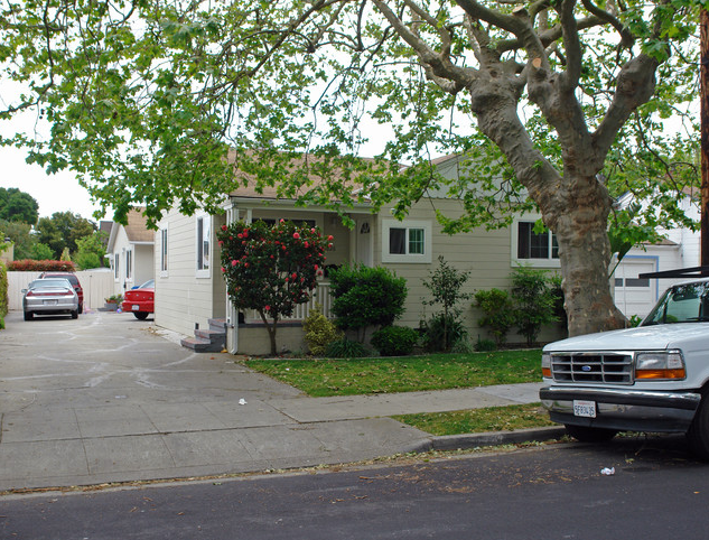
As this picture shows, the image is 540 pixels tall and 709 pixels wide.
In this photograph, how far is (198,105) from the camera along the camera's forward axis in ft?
36.9

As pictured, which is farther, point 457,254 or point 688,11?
point 457,254

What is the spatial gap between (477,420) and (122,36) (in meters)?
7.13

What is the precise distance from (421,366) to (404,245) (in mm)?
4292

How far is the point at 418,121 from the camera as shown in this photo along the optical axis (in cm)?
1328

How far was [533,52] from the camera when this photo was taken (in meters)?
9.66

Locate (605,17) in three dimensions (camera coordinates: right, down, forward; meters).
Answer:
(3.36, -3.39, 9.32)

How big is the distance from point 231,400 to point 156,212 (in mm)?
3152

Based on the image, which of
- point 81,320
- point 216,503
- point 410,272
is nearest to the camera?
point 216,503

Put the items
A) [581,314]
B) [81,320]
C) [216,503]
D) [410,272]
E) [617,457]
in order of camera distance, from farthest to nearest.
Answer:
[81,320] → [410,272] → [581,314] → [617,457] → [216,503]

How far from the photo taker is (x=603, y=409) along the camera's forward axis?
692 centimetres

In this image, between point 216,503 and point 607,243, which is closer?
point 216,503

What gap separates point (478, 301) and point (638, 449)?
9.92 meters

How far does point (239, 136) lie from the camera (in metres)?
11.8

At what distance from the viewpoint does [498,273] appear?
1783 cm

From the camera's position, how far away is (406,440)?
25.8ft

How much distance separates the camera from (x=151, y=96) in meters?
10.2

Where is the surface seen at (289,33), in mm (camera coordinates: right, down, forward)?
(-1073, -3914, 11461)

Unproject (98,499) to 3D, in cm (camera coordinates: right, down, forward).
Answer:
(-218, 195, 590)

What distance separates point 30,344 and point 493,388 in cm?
1145

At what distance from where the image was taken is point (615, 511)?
528cm

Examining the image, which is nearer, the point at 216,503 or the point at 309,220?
the point at 216,503

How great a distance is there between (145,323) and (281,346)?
11.5m
